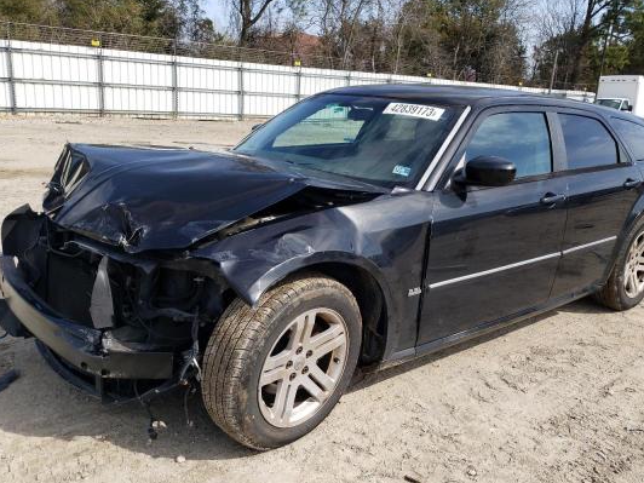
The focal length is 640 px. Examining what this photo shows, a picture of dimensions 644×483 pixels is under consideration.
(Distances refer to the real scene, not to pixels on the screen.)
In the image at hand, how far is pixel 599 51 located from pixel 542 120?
58497 mm

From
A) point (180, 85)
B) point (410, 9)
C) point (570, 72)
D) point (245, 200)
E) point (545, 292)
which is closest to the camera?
point (245, 200)

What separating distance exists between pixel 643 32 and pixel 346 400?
194 ft

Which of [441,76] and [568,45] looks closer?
[441,76]

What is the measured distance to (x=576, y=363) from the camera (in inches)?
171

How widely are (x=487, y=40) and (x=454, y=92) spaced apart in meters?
53.1

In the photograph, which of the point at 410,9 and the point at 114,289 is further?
the point at 410,9

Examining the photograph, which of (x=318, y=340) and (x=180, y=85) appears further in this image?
(x=180, y=85)

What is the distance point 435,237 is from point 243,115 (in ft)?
85.6

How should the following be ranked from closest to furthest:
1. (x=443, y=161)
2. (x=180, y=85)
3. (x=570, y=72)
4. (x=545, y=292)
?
(x=443, y=161)
(x=545, y=292)
(x=180, y=85)
(x=570, y=72)

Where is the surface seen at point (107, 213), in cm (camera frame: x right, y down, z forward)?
(-101, -13, 305)

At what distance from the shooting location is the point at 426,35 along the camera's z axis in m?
45.7

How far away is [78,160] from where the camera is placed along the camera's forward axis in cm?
366

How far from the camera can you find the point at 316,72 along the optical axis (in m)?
30.5

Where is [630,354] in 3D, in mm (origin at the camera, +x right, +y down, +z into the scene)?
(2246, 820, 4553)

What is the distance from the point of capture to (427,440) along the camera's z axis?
3.25m

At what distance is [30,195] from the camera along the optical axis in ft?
29.3

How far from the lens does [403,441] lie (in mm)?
3218

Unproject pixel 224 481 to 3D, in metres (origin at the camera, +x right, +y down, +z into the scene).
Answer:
(-0.43, 1.07, 2.83)

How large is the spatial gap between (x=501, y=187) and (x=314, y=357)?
5.19 ft

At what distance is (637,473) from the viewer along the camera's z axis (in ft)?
9.95

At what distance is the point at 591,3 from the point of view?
54793mm

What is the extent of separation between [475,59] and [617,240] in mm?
51962
